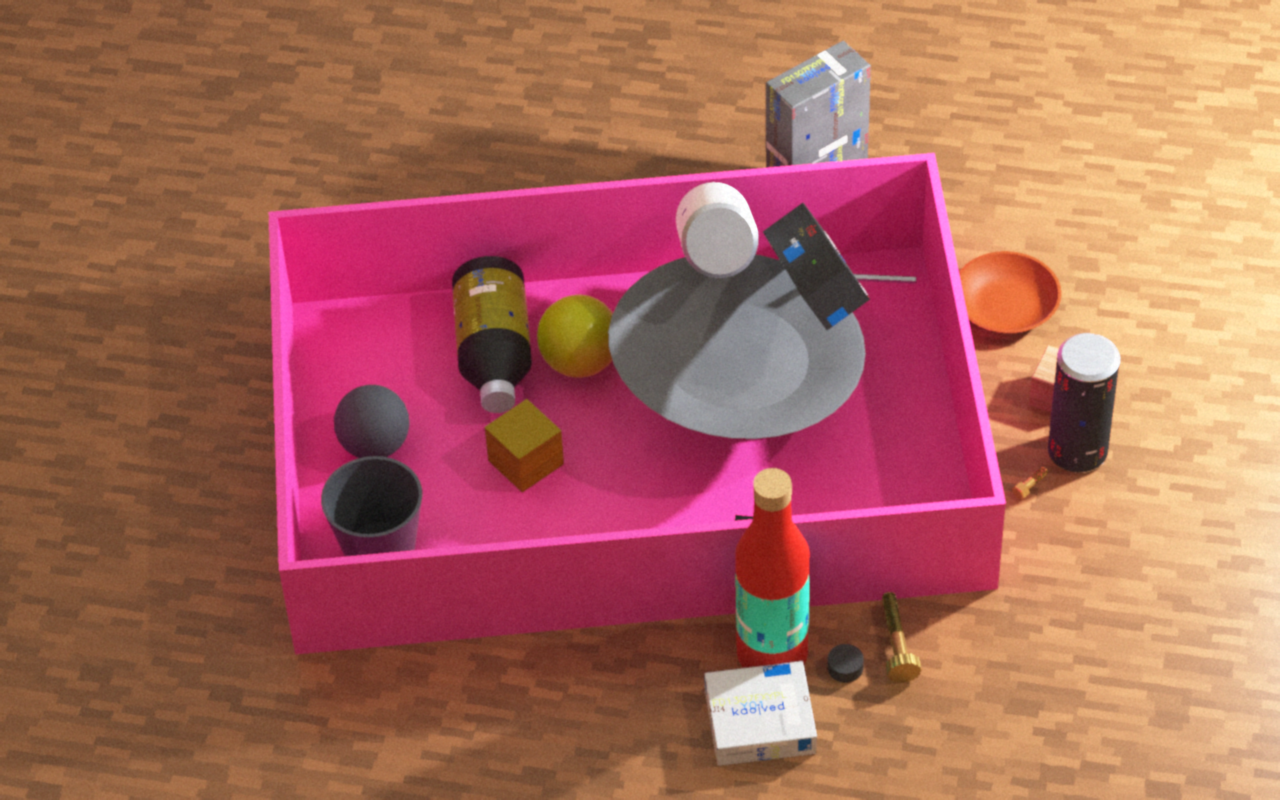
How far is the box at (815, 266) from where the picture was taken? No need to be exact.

about 9 feet

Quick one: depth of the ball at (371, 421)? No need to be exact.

about 10 feet

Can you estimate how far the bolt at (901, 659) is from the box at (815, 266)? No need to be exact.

about 1 foot

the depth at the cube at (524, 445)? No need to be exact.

about 10 feet

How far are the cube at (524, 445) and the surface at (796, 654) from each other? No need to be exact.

about 1 foot

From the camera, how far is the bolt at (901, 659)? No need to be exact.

about 9 feet

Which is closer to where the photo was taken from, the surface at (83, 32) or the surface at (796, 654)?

the surface at (796, 654)

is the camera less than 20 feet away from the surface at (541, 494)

yes

